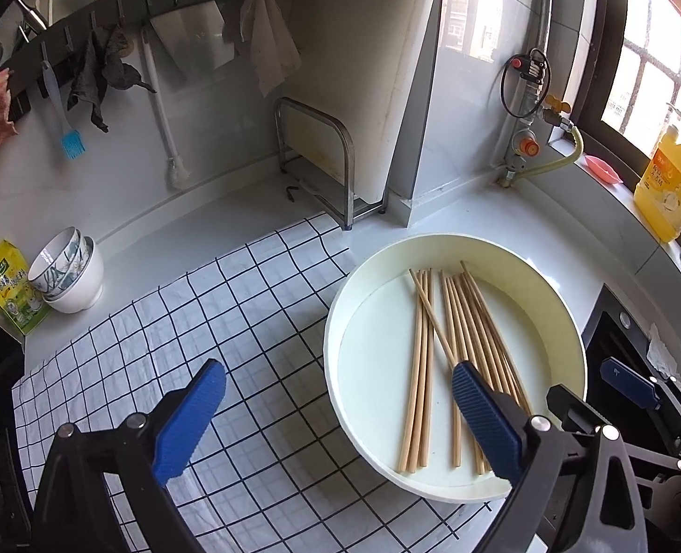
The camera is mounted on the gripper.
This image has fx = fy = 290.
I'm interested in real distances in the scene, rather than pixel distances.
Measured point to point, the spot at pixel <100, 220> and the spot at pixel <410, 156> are 52.6cm apart.
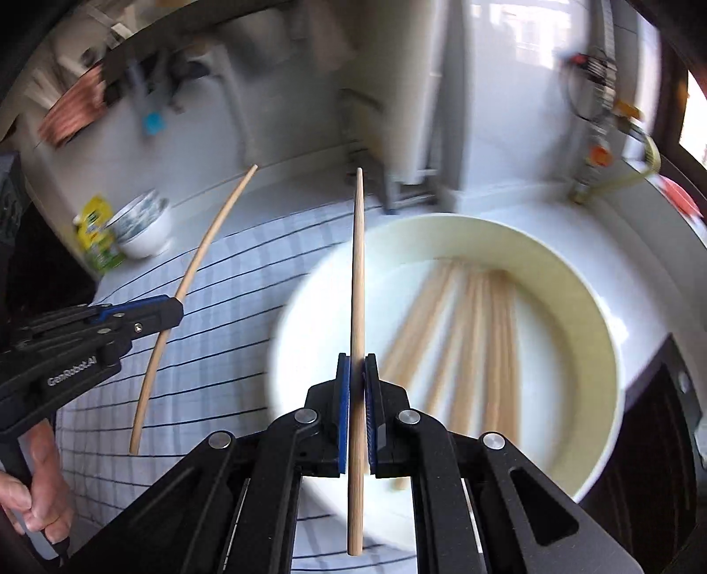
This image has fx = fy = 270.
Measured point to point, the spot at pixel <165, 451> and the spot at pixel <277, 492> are 29.8cm apart.
